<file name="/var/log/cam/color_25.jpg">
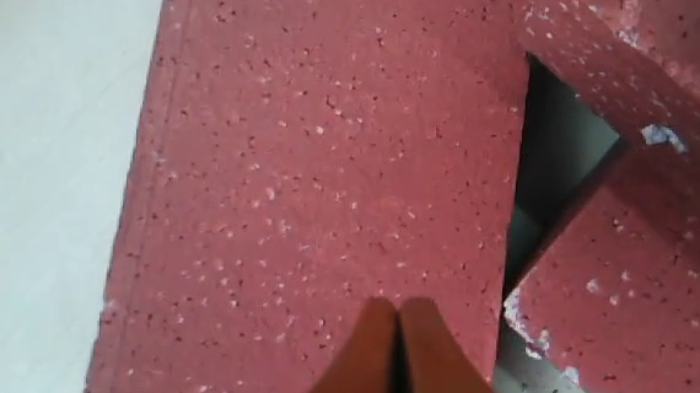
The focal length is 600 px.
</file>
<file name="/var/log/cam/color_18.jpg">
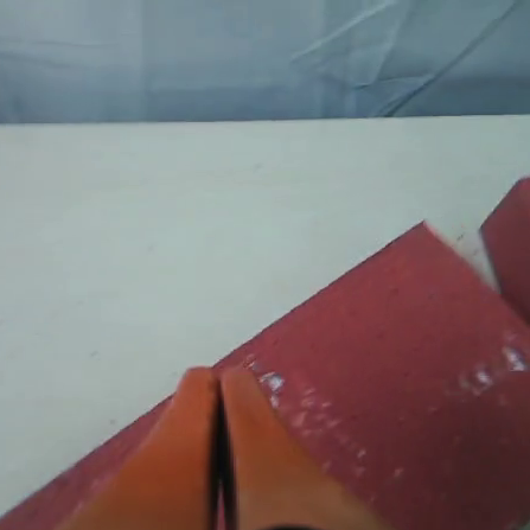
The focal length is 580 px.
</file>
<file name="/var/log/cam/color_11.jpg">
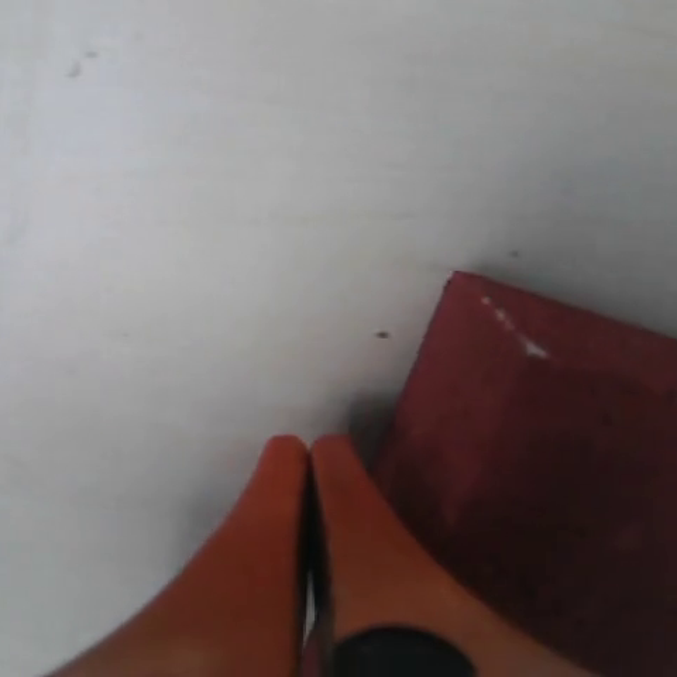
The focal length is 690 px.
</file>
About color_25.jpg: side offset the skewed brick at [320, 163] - 0.9 in left.
